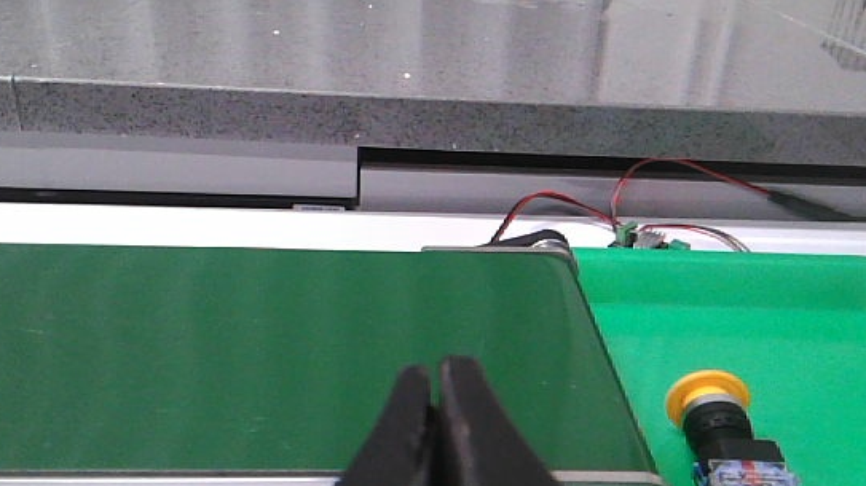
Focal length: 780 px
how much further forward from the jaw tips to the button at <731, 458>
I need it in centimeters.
approx. 17.2 centimeters
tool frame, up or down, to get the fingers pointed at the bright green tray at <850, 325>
down
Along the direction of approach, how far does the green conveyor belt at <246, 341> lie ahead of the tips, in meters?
approx. 0.181 meters
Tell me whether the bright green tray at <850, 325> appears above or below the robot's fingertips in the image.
above
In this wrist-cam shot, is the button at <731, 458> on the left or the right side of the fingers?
right
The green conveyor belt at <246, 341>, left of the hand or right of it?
left
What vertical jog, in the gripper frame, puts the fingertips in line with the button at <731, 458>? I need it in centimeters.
down: 13.9 centimeters
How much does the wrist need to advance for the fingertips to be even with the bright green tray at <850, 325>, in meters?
approx. 0.320 meters
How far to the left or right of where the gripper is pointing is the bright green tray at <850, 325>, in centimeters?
right: 24.4 centimeters
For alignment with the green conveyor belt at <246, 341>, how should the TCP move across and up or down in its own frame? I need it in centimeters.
left: 7.9 centimeters, down: 9.1 centimeters
